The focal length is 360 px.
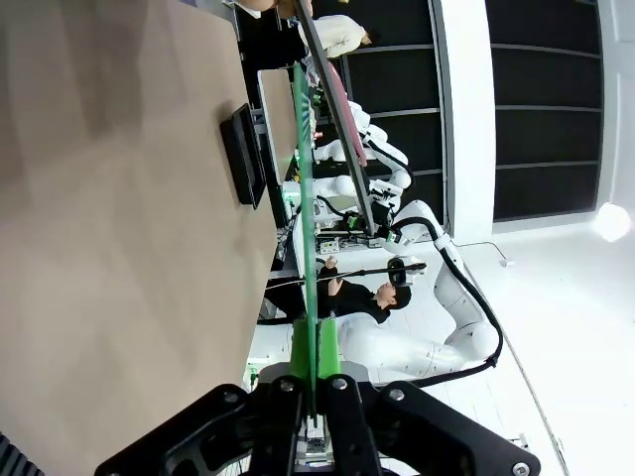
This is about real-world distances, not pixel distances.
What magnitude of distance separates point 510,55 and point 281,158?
3.929 m

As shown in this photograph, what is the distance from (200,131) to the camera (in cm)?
50.7

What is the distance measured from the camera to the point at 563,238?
4493 mm

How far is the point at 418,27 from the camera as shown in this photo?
3858mm

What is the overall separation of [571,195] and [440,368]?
18.117 ft

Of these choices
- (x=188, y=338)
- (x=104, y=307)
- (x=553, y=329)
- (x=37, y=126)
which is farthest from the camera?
(x=553, y=329)

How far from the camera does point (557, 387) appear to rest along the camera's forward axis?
8.343ft

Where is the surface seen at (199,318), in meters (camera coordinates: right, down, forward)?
(-0.151, 0.097, 0.441)

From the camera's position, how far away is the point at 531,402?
2533mm

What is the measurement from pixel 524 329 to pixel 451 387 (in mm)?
1077

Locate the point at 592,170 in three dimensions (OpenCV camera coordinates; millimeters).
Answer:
(4477, -1191, 4521)

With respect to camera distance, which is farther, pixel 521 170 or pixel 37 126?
pixel 521 170

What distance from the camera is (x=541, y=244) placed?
14.803ft

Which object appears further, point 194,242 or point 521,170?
point 521,170

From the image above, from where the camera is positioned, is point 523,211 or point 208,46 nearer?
point 208,46

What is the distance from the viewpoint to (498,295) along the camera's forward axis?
3.818 meters

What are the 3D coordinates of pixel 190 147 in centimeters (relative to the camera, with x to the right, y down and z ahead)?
(-17.5, -13.4, 46.6)

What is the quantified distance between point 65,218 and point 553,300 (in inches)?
174.74

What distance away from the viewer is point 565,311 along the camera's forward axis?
3.291 metres

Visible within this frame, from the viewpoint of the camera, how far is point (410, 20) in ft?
12.519

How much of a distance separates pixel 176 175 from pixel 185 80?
0.153m

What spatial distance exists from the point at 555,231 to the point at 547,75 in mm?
2358

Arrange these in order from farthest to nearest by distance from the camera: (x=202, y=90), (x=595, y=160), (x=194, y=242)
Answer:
1. (x=595, y=160)
2. (x=202, y=90)
3. (x=194, y=242)
